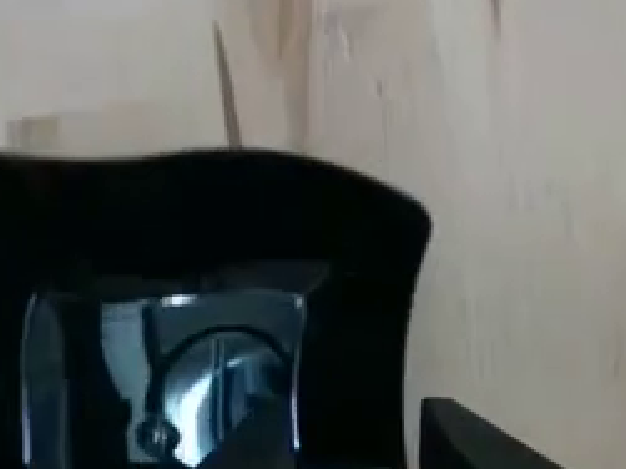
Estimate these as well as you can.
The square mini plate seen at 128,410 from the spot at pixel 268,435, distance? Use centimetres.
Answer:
4.6 centimetres
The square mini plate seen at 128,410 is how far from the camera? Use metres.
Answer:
0.129 metres
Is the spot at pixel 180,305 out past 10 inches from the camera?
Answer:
No
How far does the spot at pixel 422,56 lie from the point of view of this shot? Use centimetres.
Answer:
16.4 centimetres
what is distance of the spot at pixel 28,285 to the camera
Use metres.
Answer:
0.129 metres
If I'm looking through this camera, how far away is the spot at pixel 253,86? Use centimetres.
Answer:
16.4 centimetres
